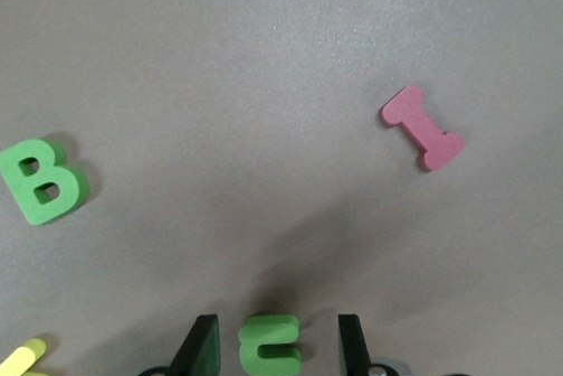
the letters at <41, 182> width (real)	2 cm
